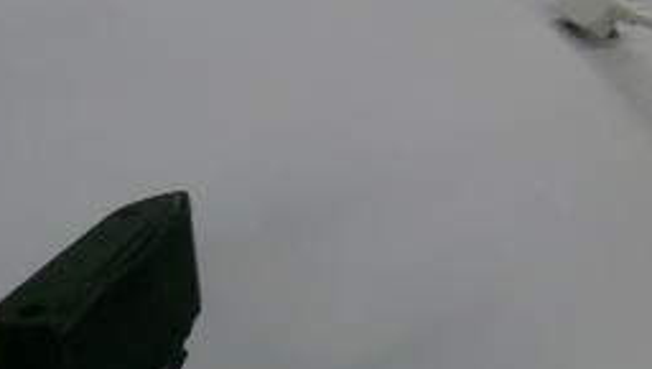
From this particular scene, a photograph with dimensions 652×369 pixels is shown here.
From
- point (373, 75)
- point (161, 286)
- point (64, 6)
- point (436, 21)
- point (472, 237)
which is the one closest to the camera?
point (161, 286)

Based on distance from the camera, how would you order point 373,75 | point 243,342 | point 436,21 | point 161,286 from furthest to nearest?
point 436,21, point 373,75, point 243,342, point 161,286

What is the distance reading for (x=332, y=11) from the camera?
0.311 meters

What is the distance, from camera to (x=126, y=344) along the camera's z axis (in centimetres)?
7.3

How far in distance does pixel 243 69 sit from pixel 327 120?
52 mm

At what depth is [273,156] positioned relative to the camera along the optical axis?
22.2 cm

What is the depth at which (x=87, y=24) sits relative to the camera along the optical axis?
281 mm

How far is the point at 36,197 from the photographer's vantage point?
199 mm

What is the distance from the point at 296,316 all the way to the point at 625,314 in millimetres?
110

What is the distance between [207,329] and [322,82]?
134 mm

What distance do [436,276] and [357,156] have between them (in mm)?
63

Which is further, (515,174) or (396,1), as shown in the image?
(396,1)

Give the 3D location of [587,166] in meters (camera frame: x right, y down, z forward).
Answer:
(0.114, -0.008, 0.231)

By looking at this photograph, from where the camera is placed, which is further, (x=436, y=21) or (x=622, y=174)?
(x=436, y=21)

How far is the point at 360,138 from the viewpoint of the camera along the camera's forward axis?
0.233 metres

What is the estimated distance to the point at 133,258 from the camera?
75mm

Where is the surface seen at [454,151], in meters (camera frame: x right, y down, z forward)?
(0.055, -0.014, 0.232)

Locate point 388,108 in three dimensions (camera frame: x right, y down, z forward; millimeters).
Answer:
(29, -35, 251)

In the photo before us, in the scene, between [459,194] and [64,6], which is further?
[64,6]

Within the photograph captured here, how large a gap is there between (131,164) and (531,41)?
0.225 m

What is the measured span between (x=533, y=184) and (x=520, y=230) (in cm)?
2.8

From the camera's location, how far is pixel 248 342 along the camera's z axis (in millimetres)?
164

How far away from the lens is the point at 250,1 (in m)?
0.312
